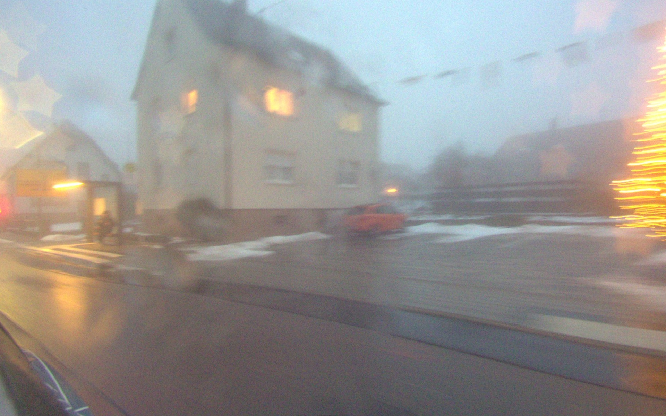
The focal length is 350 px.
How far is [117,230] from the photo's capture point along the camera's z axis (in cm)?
1344

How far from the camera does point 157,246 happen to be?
12574 millimetres

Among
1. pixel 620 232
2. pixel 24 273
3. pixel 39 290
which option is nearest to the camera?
pixel 24 273

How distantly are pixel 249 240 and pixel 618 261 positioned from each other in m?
11.3

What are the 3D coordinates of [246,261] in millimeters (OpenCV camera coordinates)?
(-2357, 1535, 10080)

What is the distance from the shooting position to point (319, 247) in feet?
40.0

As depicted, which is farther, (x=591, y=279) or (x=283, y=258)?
(x=283, y=258)

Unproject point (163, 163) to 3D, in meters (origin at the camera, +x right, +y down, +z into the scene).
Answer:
(-7.74, -2.00, 16.32)

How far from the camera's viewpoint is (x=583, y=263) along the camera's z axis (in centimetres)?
746

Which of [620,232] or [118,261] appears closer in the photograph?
[118,261]

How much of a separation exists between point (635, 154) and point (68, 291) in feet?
86.1

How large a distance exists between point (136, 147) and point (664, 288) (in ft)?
68.4

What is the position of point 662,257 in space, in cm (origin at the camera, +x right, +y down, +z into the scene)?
(757, 112, 783)

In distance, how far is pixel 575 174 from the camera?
1668cm

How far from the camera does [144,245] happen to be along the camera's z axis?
13.1 meters

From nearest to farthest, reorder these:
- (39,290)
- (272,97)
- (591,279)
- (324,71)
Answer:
(324,71), (272,97), (591,279), (39,290)

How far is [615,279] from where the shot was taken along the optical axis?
20.1 ft

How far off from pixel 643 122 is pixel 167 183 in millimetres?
16405

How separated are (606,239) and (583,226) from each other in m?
0.88

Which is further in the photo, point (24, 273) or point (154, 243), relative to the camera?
point (154, 243)

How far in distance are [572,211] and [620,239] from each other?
180 inches

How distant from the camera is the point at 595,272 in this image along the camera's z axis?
21.9ft

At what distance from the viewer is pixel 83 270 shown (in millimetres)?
9984
